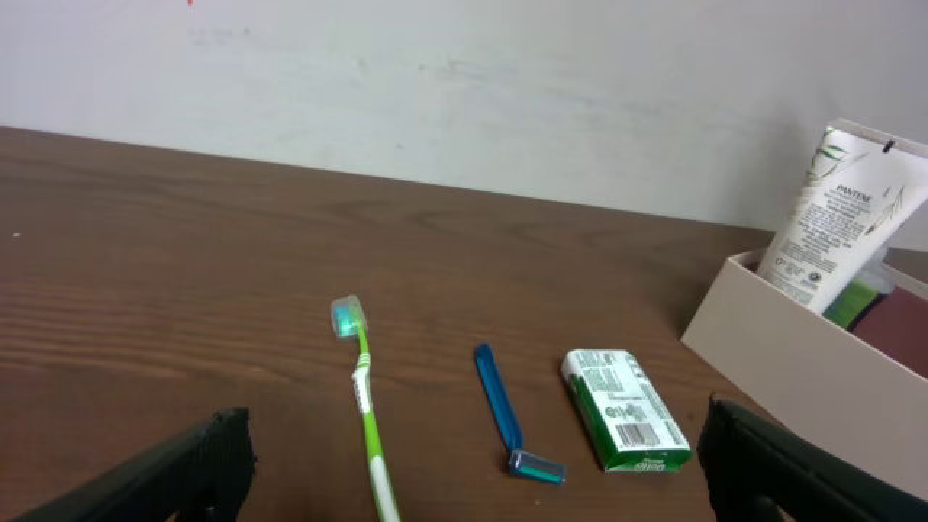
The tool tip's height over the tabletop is 17 cm.
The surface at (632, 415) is 3 cm above the tabletop.
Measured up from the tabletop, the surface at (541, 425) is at 0 cm.
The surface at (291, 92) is 9 cm above the tabletop.
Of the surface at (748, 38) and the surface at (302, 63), the surface at (748, 38) is higher.
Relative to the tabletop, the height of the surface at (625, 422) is 3 cm.
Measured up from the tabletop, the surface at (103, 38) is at 11 cm.
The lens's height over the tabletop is 24 cm.
